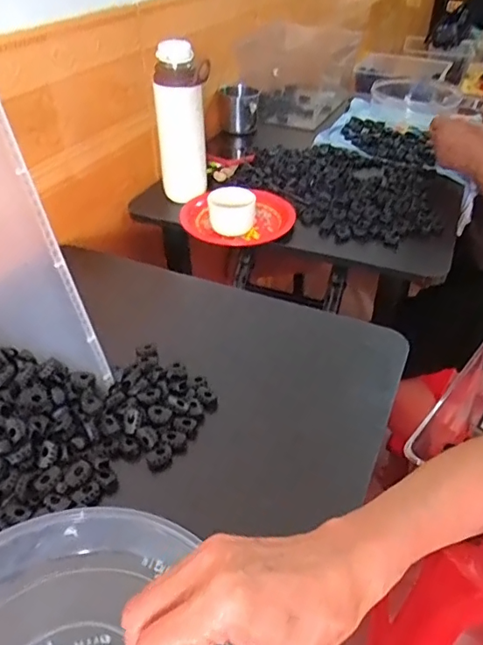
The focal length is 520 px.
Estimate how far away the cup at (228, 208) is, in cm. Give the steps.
Endpoints: (231, 186), (231, 237)
Physical size ≈ 7.4 cm
Apparent size = 237 - 186 = 51 px
Distance from the camera = focal length * physical size / apparent size = 520 * 7.4 / 51 = 75.5 cm
